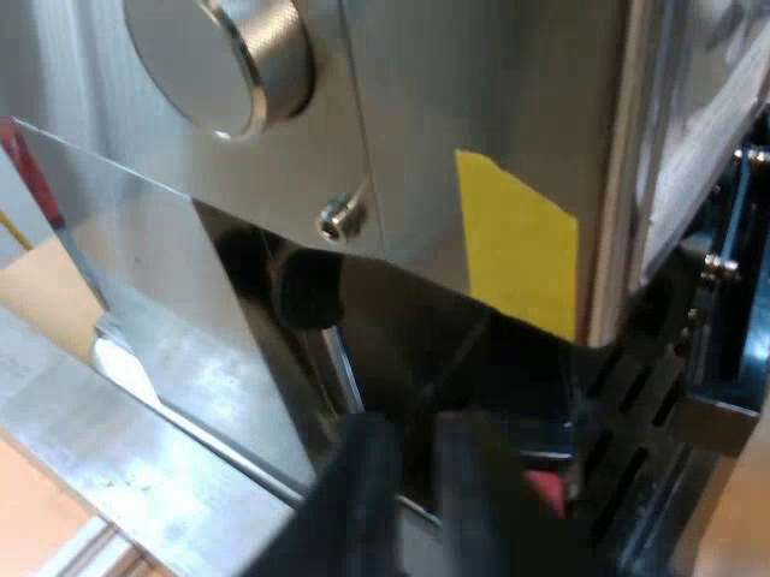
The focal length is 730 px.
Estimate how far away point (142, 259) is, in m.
0.27
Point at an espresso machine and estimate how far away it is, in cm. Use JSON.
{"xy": [397, 146], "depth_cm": 14.8}
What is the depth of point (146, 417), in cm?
37.2
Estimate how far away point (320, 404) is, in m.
0.30
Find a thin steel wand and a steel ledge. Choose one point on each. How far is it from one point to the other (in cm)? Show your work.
Thin steel wand: at (341, 367), depth ~ 27.9 cm
Steel ledge: at (119, 480), depth ~ 34.7 cm
Offset across the image ~ 12.4 cm
Depth offset = 34.7 - 27.9 = 6.8 cm
Total distance = sqrt(offset across the image**2 + depth offset**2) = sqrt(12.4**2 + 6.8**2) = 14.1 cm
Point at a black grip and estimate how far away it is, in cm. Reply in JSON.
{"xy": [307, 289], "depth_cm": 23.8}
